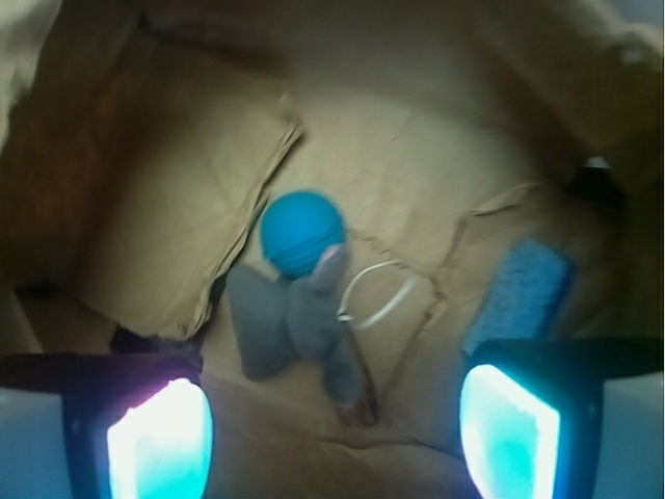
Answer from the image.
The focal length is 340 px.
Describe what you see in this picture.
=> The camera looks down at creased brown paper with a few things lying on it, including a blue ball, a grey plush toy with a white loop beside it, and a blue sponge-like block. Two gripper fingers with brightly glowing tips reach in from the bottom corners. The picture is a bit blurry and the edges are dim.
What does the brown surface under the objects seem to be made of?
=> It seems to be made of creased brown paper.
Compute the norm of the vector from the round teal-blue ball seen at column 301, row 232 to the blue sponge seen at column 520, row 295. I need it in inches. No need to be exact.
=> 4
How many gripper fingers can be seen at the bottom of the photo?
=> There are two gripper fingers.
